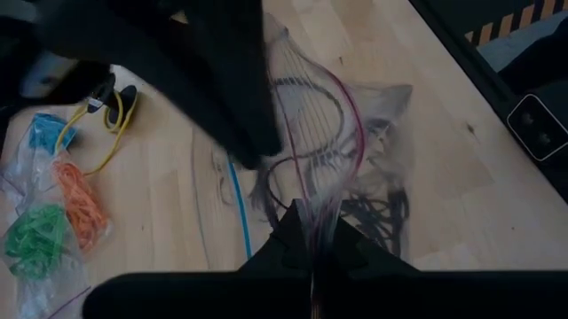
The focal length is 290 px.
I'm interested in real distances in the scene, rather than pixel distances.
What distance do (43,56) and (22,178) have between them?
1.598 ft

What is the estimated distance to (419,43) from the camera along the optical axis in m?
0.299

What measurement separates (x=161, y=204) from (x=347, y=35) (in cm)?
30.1

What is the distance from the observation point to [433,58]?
0.288m

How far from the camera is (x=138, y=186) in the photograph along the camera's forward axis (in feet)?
1.232

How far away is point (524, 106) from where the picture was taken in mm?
209

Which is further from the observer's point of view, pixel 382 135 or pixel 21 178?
pixel 21 178

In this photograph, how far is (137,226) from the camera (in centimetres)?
35.2

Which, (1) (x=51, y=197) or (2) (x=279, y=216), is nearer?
(2) (x=279, y=216)

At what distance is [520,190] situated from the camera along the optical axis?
0.732 ft

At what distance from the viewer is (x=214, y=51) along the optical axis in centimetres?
9.1

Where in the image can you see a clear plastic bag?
(355, 133)

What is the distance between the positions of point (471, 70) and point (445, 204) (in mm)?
133

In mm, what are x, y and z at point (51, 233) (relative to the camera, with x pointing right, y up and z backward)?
(-286, -87, -346)

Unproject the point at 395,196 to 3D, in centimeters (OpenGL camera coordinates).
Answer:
(9.7, -3.0, -25.4)

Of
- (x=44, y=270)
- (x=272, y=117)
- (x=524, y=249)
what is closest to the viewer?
(x=272, y=117)

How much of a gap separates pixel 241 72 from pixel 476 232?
0.743ft

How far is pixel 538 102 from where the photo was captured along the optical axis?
0.641 ft
